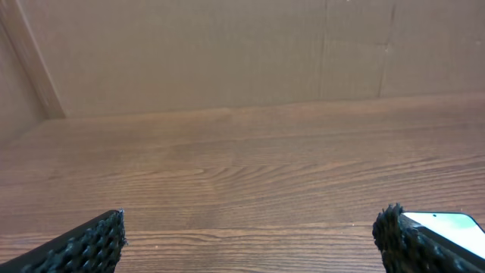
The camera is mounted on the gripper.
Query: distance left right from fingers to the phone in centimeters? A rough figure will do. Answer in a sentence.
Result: Lining my fingers up with the phone takes a sideways move of 23 cm right.
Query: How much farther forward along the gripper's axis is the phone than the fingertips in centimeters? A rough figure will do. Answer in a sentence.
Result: To be level with the phone, the gripper must still advance 12 cm.
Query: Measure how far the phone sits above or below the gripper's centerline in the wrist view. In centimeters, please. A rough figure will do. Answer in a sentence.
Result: In the wrist camera image, the vertical offset of the phone from the gripper's pointing line is 13 cm down.
